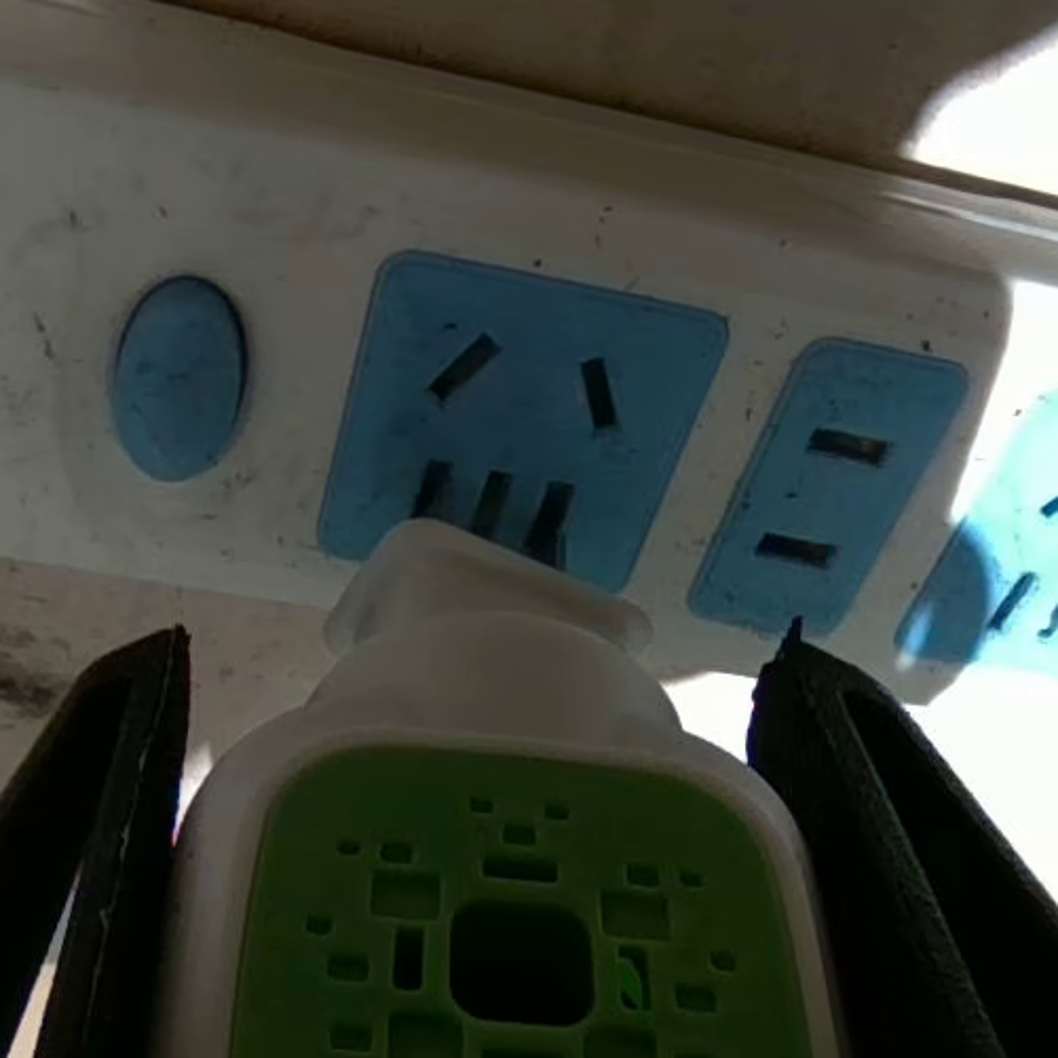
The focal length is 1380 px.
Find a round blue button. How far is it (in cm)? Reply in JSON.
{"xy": [178, 376], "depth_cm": 13.9}
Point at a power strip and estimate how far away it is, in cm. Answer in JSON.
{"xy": [269, 311], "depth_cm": 13.7}
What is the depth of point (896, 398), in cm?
14.6
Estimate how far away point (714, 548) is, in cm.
15.5
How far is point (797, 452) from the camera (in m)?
0.148
